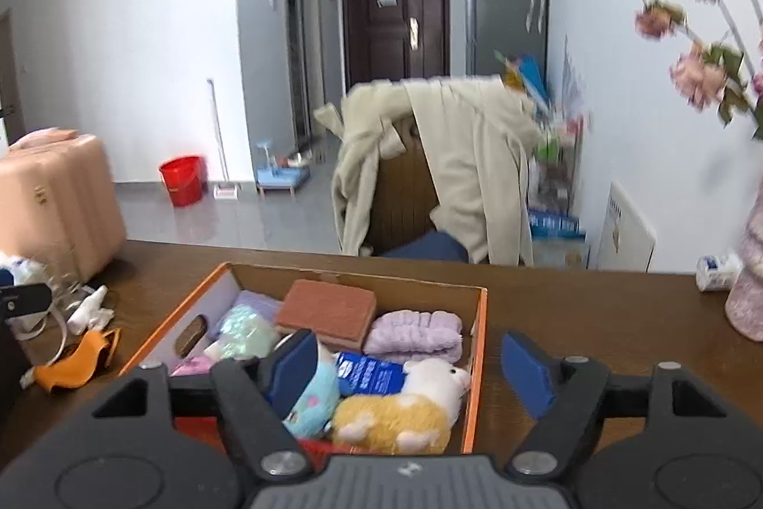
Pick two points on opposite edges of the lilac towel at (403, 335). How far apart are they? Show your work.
Physical span ≈ 10.0 cm
Edge pixels: (368, 335), (463, 337)
Span in the image = √((463 − 368)² + (337 − 335)²) = 95 px
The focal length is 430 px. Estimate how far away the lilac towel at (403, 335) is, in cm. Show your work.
Distance from the camera = focal length × physical span / span in the image = 430 × 10.0 / 95 = 45.3 cm
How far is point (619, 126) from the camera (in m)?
1.311
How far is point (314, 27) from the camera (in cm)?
368.0
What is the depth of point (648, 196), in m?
1.067
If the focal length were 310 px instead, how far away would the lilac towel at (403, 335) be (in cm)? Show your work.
Distance from the camera = focal length × physical span / span in the image = 310 × 10.0 / 95 = 32.6 cm
